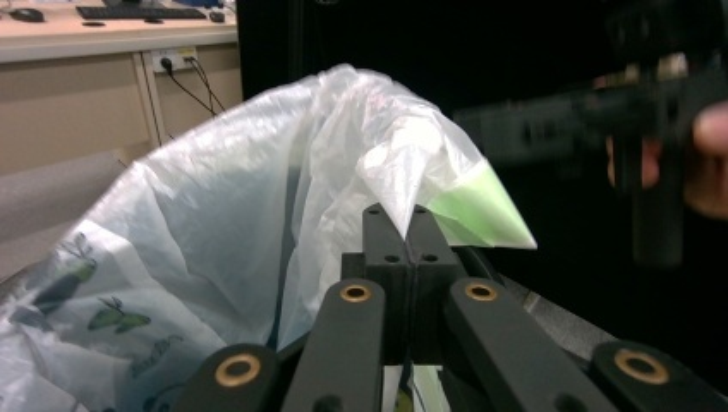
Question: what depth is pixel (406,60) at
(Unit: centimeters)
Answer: Looks like 111.1 cm.

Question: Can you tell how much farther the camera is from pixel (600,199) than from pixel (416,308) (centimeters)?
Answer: The gap is 85.9 cm.

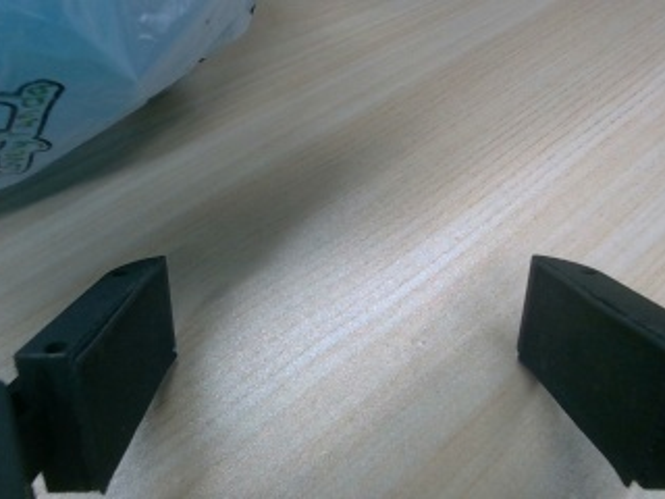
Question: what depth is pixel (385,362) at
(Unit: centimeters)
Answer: Looks like 10.4 cm.

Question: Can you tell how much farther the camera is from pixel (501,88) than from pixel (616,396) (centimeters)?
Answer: The gap is 8.1 cm.

